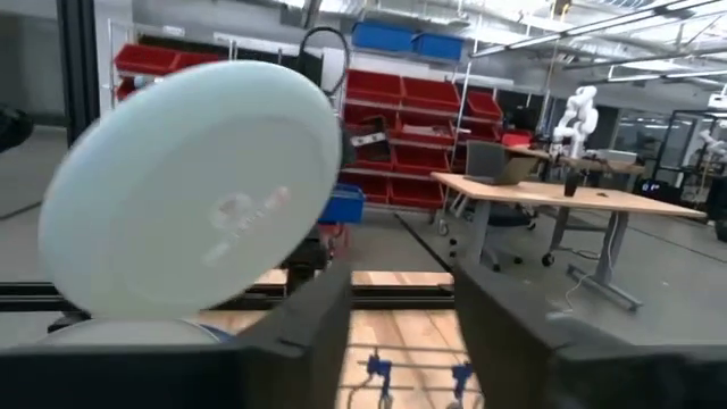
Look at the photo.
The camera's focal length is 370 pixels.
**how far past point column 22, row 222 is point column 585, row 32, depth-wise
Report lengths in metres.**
1.50 m

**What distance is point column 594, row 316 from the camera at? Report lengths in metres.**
2.49 m

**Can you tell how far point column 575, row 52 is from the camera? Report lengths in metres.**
4.90 m

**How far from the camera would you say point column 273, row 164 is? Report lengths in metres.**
0.31 m

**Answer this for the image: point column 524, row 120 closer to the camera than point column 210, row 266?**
nope

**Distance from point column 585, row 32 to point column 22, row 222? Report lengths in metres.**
6.28 m

